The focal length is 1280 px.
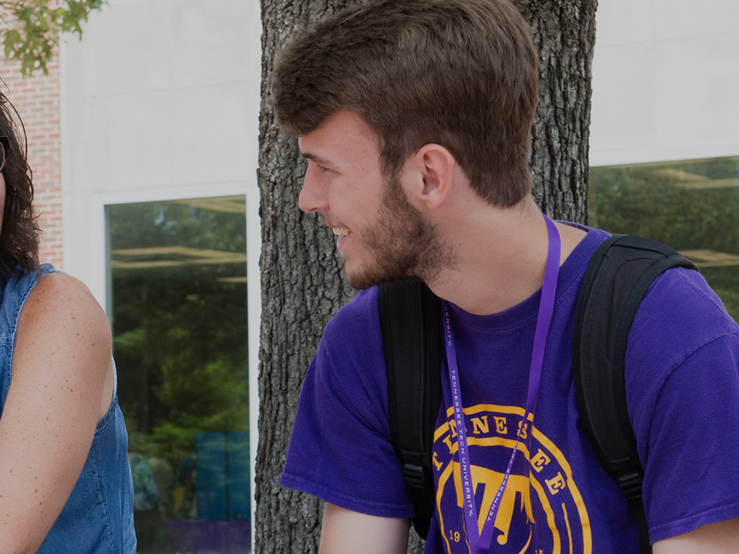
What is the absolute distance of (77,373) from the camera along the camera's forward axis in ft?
6.98

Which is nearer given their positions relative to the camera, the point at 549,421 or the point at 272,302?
the point at 549,421

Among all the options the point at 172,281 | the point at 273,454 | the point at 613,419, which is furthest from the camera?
the point at 172,281

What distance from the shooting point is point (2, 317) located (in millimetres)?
2223

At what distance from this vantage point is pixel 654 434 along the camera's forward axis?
179cm

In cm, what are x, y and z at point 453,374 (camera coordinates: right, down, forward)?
(13, 15, 201)

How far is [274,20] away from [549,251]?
4.90 feet

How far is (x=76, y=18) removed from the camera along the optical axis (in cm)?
774

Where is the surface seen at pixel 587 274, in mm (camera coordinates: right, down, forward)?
(322, -4, 1910)

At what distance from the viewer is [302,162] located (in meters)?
3.17

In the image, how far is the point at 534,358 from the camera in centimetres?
189

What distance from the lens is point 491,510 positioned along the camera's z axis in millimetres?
1925

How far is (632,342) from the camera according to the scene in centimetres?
182

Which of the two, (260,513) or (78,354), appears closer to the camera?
(78,354)

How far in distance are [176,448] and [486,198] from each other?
8096 millimetres

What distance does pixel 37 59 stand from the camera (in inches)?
308

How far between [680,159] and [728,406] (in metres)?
7.41

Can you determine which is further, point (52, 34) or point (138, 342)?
point (138, 342)

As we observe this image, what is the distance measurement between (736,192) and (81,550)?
7386 millimetres

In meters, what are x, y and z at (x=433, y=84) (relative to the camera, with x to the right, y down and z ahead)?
(0.10, -0.29, 1.93)

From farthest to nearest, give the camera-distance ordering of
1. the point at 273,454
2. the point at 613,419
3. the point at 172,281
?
the point at 172,281 > the point at 273,454 > the point at 613,419

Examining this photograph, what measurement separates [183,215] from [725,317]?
8.21 meters

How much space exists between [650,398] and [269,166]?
64.9 inches
